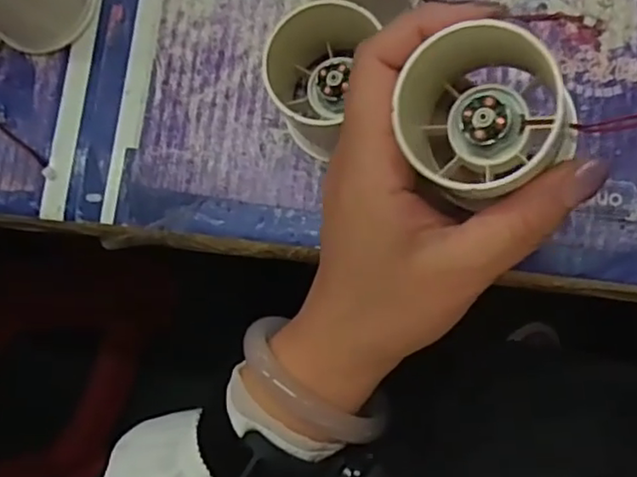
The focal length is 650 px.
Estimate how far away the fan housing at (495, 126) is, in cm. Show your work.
Endpoints: (401, 151), (555, 59)
Real size: about 6.0 cm
Apparent size = sqrt((555 - 401)^2 + (151 - 59)^2) = 179 px
Depth = focal length * real size / apparent size = 650 * 6.0 / 179 = 21.8 cm
